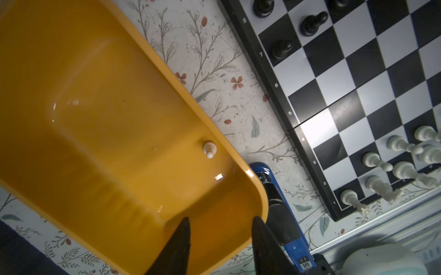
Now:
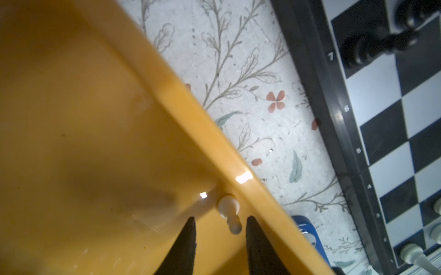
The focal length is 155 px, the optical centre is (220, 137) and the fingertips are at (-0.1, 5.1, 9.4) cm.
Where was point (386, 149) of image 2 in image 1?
[311, 112]
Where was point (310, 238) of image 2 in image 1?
[267, 177]
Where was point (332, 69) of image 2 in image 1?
[262, 62]
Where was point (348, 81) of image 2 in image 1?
[275, 69]
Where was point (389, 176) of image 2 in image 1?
[318, 132]
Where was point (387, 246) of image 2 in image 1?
[328, 189]
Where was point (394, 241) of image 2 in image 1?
[334, 186]
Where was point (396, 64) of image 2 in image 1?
[307, 57]
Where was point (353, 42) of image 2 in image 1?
[273, 46]
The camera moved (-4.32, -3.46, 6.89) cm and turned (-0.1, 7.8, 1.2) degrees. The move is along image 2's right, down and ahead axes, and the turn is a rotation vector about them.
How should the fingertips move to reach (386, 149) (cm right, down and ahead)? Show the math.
In image 1: (311, 112)
Lens distortion: small
With the camera's turn undone = (311, 112) rotated by (0.1, -7.8, -1.2) degrees = (284, 112)
Parallax in x = 284 − 386 = -102 px
Pixels from centre = 284 − 220 = 64 px
Depth = (focal length × move right − pixels from centre × move ahead) / parallax = (155 × (-4.32) − 64 × 6.89) / (-102) = (-669.6 − 440.96) / (-102) = -1110.56 / (-102) = 10.9 cm
Right of the camera = (x − centre x) × depth / focal length = (386 − 220) × 10.9 / 155 = 11.7 cm
Down from the camera = (y − centre y) × depth / focal length = (149 − 137) × 10.9 / 155 = 0.8 cm
Offset = (right, down, depth) − fingertips = (11.7, 0.8, 10.9) − (-0.1, 5.1, 9.4) = (11.8, -4.3, 1.5) cm
Between the fingers? no
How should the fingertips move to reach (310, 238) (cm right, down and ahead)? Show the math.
In image 1: (267, 177)
Lens distortion: small
With the camera's turn undone = (267, 177) rotated by (0.1, -7.8, -1.2) degrees = (246, 175)
Parallax in x = 246 − 310 = -64 px
Pixels from centre = 246 − 220 = 26 px
Depth = (focal length × move right − pixels from centre × move ahead) / parallax = (155 × (-4.32) − 26 × 6.89) / (-64) = (-669.6 − 179.14) / (-64) = -848.74 / (-64) = 13.3 cm
Right of the camera ≈ 7.7 cm
Down from the camera ≈ 8.1 cm
Offset = (right, down, depth) − fingertips = (7.7, 8.1, 13.3) − (-0.1, 5.1, 9.4) = (7.8, 3.0, 3.9) cm
Between the fingers? no
